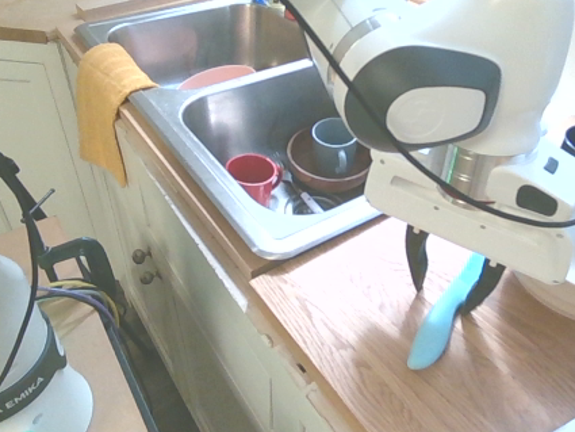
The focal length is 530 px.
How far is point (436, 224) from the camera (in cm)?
50.6
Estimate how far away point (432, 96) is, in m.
0.353
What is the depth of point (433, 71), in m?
0.345
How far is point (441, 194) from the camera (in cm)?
48.9
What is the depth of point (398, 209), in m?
0.527
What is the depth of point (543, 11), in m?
0.350
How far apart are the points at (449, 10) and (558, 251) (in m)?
0.225
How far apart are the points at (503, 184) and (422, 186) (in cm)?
9.0
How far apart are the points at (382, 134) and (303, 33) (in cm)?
14.0
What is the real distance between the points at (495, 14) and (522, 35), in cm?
2.4
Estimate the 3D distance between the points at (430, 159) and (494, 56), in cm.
12.2
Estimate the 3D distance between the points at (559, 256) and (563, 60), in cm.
16.6
